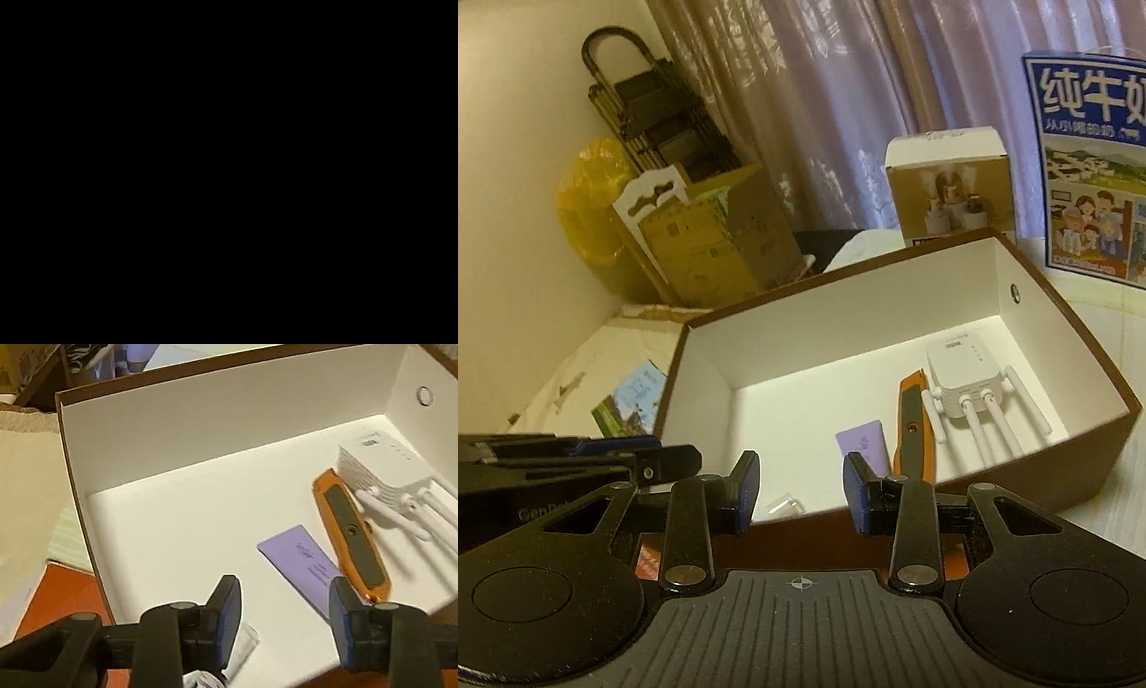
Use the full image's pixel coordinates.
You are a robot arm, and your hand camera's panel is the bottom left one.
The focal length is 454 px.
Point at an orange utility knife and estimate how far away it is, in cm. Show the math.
Pixel: (350, 540)
Endpoints: (332, 545), (370, 530)
Apparent size = √((370 - 332)² + (545 - 530)²) = 41 px
Actual size ≈ 3.4 cm
Depth = focal length · actual size / apparent size = 454 · 3.4 / 41 = 37.6 cm
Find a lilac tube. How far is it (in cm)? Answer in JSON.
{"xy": [299, 564], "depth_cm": 35.9}
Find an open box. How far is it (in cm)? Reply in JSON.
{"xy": [239, 376], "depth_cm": 36.5}
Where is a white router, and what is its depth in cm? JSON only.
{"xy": [389, 473], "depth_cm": 38.3}
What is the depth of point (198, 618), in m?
0.107
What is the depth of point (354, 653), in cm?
10.1
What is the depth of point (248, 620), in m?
0.324
